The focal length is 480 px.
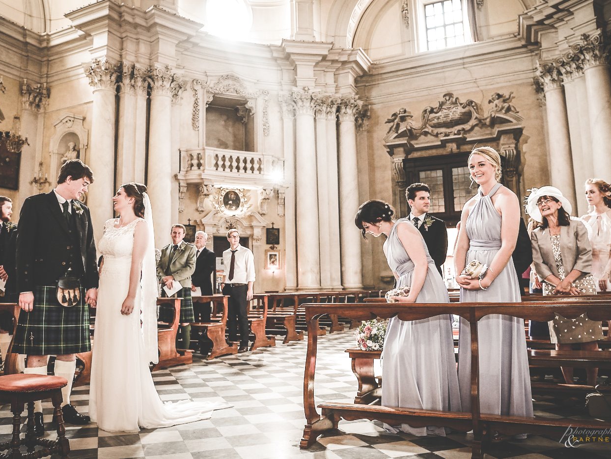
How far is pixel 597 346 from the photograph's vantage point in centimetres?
395

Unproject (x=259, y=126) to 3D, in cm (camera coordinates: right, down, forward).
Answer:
(-140, -314, 1450)

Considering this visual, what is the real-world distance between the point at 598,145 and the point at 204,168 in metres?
9.86

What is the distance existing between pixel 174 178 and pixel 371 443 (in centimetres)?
1118

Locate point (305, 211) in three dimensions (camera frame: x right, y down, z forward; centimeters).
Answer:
(-1, -54, 1420)

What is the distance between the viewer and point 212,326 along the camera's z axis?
729 centimetres

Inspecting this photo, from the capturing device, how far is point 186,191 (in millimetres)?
13427

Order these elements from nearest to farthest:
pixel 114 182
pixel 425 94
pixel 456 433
pixel 456 433, pixel 114 182, pixel 425 94

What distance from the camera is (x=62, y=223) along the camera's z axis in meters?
3.64

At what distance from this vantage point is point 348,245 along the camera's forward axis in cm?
1466

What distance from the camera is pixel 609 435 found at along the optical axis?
2760mm

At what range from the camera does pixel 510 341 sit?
3.14 metres

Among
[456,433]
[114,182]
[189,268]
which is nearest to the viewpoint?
[456,433]

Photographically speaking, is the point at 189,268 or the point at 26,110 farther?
the point at 26,110

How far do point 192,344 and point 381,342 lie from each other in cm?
512

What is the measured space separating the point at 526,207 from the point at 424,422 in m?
2.64

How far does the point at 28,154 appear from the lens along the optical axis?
13.4 metres

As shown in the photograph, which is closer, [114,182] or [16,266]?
[16,266]

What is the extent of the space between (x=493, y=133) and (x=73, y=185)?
1285 centimetres

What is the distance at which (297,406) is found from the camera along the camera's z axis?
430cm

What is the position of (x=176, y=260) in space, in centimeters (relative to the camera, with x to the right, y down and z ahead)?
(-192, 47, 705)

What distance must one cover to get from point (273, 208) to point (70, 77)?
680 centimetres

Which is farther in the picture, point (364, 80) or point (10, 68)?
point (364, 80)
